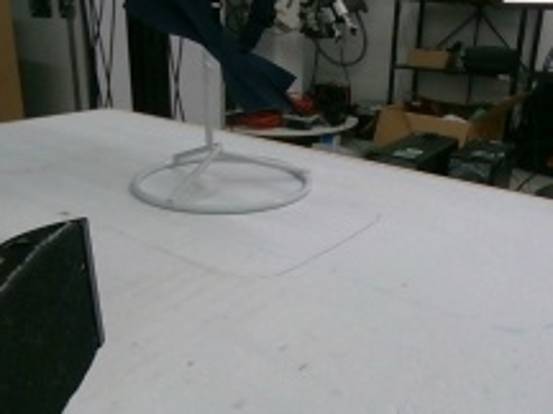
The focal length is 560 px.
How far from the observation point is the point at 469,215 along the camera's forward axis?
0.383m

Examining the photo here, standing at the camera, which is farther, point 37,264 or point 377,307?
point 377,307

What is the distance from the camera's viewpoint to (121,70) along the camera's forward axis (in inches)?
71.17

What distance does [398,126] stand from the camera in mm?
2725

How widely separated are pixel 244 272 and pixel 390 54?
10.711ft

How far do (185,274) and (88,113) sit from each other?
1.527 ft

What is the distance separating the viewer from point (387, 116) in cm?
276.7

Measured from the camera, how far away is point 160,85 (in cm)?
162.1

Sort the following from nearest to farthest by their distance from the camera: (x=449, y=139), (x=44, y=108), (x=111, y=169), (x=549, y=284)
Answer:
(x=549, y=284) < (x=111, y=169) < (x=449, y=139) < (x=44, y=108)

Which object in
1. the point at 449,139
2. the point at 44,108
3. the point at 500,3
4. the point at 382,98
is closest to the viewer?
the point at 500,3

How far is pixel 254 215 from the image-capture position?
378 millimetres

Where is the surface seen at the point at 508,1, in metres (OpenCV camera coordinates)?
(0.666, -0.593, 1.573)

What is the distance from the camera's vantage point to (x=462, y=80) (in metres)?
3.203

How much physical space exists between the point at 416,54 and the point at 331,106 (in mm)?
588

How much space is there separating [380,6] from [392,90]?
1.674 feet

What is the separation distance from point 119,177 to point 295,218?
0.536 ft

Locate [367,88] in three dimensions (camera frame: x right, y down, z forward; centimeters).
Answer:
(58.0, -75.5, 352.2)

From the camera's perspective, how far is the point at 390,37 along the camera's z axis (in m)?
3.359

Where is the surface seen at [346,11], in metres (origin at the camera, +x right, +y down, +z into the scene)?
(0.406, -1.122, 3.185)

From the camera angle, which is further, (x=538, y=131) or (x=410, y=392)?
(x=538, y=131)

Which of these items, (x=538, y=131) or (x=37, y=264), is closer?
(x=37, y=264)

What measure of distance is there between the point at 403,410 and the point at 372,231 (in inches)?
6.71

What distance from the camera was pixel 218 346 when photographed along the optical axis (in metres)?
0.235
